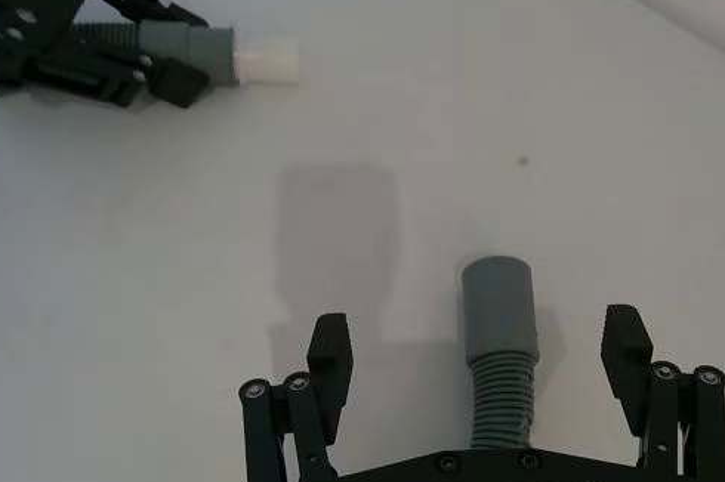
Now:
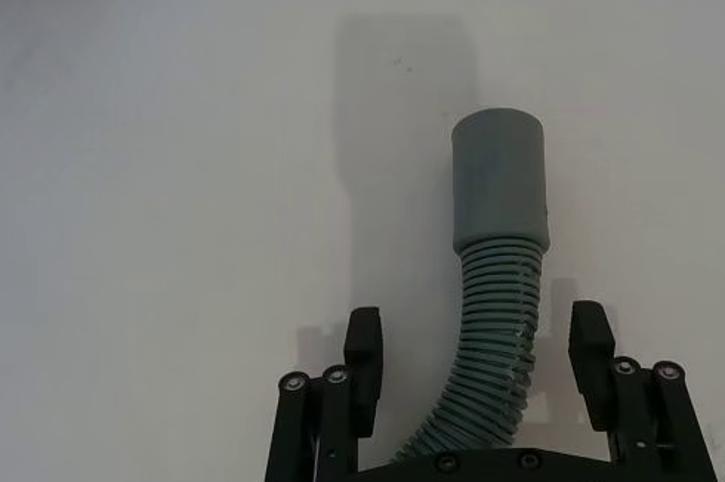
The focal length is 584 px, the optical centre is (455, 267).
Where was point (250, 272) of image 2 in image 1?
hidden
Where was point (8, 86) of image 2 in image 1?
[106, 239]
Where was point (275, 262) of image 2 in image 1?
hidden
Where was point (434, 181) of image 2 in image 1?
[444, 328]
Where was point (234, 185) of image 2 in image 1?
[285, 326]
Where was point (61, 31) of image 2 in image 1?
[154, 200]
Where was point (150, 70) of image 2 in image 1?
[222, 232]
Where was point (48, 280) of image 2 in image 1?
[122, 399]
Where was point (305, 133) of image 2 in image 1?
[344, 287]
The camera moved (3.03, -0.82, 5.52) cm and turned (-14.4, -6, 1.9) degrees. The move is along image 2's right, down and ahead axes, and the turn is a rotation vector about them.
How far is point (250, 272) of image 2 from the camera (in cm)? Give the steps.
Same point in image 1: hidden, so can't triangulate
Estimated depth ≈ 19.9 cm
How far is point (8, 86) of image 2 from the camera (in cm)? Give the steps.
Same point in image 1: (106, 239)
Lens distortion: small
Without the rotation = (106, 239) rotated by (14.4, 6, -1.9) degrees = (169, 103)
Parallax in x = 169 − 8 = 161 px
Pixels from centre = 169 − 455 = -286 px
Depth = (focal length × move right − pixels from centre × move ahead) ÷ parallax = (584 × 3.03 − (-286) × 5.52) ÷ 161 = (1769.52 − (-1578.72)) ÷ 161 = 3348.24 ÷ 161 = 20.8 cm
